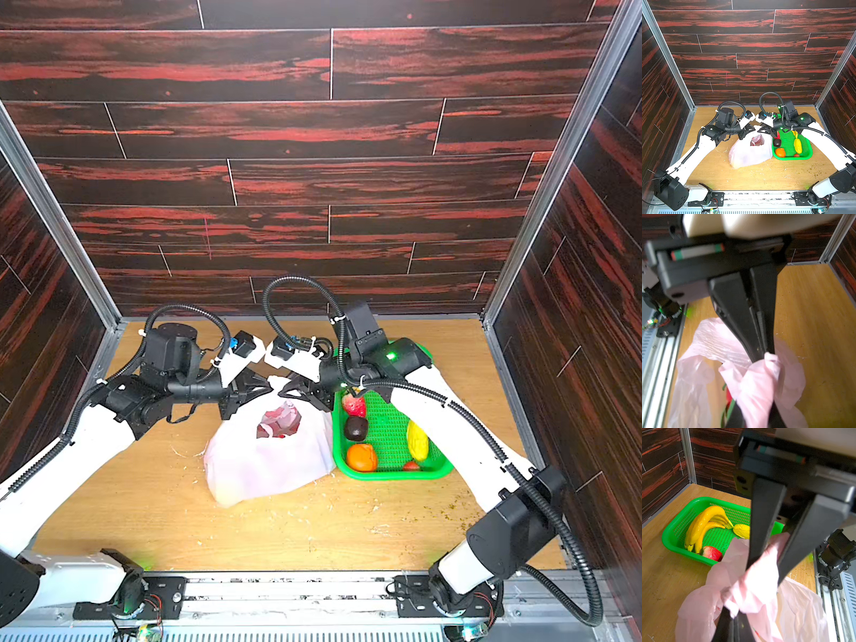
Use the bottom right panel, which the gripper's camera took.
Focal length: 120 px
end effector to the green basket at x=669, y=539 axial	27 cm
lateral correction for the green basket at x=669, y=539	left
